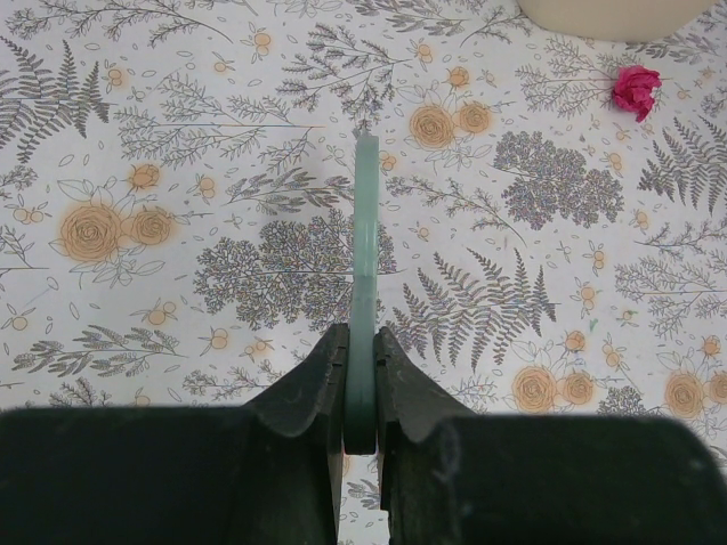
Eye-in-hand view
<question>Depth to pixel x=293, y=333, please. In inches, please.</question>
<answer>13.2 in or so.</answer>
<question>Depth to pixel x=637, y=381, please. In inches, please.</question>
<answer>15.1 in or so.</answer>
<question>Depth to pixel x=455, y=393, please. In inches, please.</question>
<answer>13.9 in or so.</answer>
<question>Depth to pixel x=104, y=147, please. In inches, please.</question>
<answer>13.0 in or so.</answer>
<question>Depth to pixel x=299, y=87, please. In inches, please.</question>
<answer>14.3 in or so.</answer>
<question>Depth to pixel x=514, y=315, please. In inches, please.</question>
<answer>14.6 in or so.</answer>
